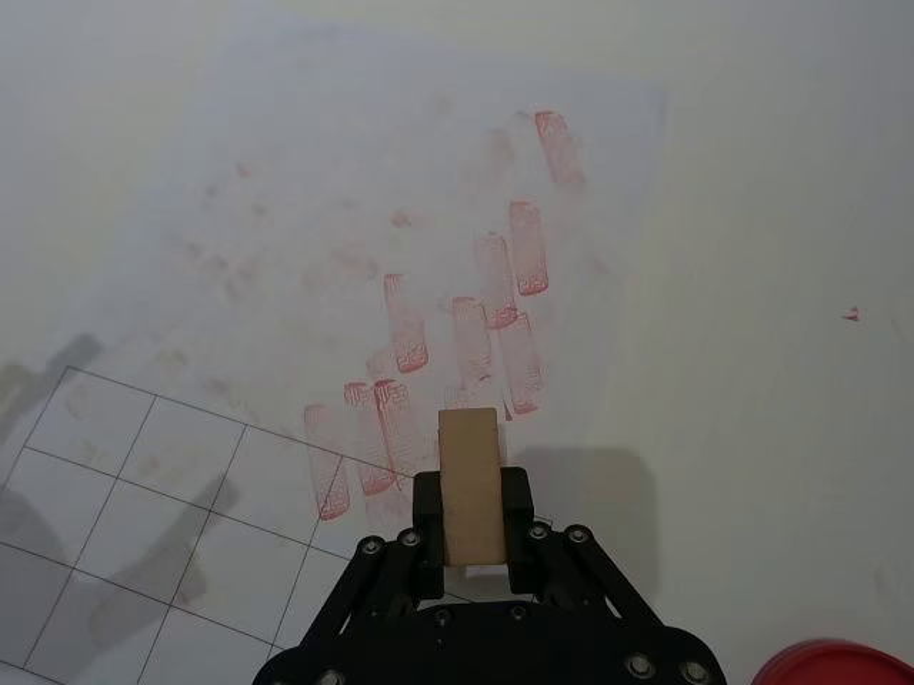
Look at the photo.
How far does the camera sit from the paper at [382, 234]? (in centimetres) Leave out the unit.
23.4
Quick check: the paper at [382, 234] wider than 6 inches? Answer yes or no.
Yes
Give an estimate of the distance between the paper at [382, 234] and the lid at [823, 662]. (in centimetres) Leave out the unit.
21.2
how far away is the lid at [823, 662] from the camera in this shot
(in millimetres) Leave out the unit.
171
